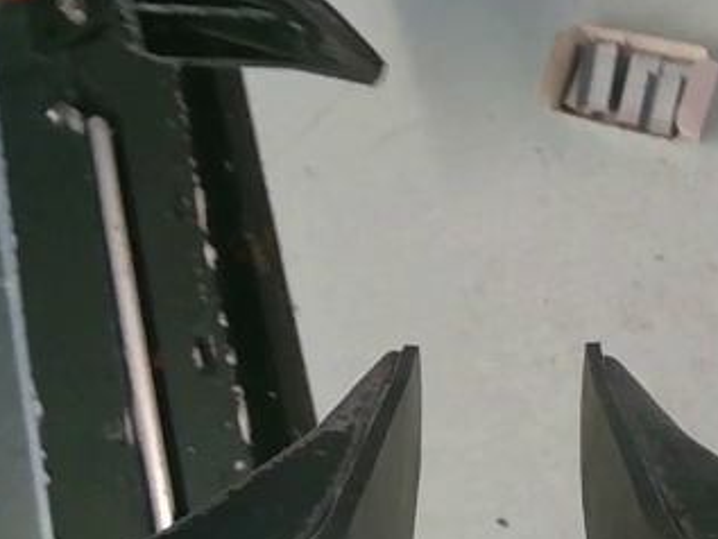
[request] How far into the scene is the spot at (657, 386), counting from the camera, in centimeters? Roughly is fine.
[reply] around 34 cm
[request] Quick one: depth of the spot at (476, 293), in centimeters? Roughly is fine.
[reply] around 38 cm
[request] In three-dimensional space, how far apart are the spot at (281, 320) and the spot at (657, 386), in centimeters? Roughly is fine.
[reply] around 17 cm
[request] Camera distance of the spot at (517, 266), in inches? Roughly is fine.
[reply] around 15 in
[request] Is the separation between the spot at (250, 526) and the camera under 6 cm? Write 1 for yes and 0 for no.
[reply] 0
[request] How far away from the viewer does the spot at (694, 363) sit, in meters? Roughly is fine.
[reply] around 0.33 m
